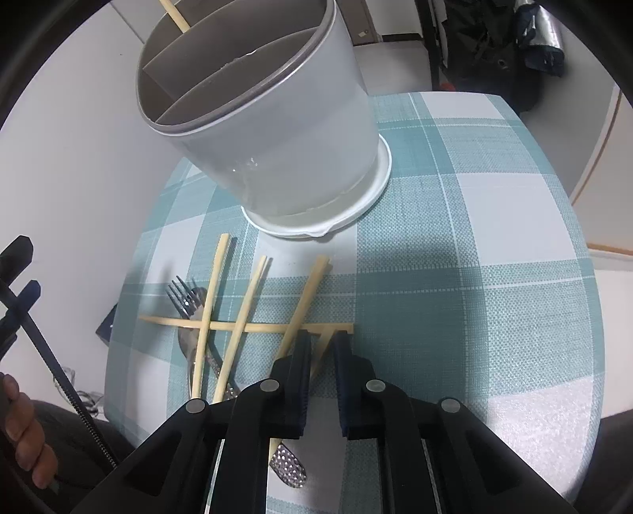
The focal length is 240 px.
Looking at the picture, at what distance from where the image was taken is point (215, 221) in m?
0.21

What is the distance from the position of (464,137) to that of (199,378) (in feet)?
0.90

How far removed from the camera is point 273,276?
0.529ft

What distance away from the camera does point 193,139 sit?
0.08 metres

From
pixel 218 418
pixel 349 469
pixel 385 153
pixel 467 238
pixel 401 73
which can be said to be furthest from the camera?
pixel 401 73

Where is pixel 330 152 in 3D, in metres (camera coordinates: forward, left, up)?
(0.106, -0.003, 0.058)

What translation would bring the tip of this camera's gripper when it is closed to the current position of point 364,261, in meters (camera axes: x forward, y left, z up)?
(0.015, -0.023, 0.044)

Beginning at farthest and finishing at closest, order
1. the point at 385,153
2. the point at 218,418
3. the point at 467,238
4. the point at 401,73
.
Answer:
the point at 401,73 → the point at 385,153 → the point at 467,238 → the point at 218,418

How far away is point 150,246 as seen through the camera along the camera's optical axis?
0.779ft

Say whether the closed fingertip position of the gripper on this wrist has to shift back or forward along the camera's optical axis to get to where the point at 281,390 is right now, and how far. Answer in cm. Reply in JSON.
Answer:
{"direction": "back", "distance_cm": 5.3}

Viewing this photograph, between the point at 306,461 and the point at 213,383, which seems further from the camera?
the point at 213,383

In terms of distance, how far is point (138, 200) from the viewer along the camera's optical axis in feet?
2.47

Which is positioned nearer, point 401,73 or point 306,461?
point 306,461

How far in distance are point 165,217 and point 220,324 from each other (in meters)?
0.19

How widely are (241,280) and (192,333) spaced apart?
0.06 m

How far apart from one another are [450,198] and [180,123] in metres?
0.16

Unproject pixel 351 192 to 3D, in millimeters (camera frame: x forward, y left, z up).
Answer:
(138, -16, 48)

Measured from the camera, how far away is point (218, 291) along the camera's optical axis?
17.1cm

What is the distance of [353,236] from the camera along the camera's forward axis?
15.3 centimetres

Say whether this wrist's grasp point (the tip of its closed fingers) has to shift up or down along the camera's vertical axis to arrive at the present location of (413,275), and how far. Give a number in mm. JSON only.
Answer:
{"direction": "up", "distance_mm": 36}

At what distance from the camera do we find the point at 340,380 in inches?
3.37

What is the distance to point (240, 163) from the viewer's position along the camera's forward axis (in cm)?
10.0

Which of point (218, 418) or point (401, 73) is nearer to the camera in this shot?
point (218, 418)

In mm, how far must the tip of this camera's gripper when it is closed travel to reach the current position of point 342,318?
16

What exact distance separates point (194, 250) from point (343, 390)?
18.7 centimetres

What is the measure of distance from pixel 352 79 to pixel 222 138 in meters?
0.06

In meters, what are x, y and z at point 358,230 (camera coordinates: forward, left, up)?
(0.154, -0.022, 0.028)
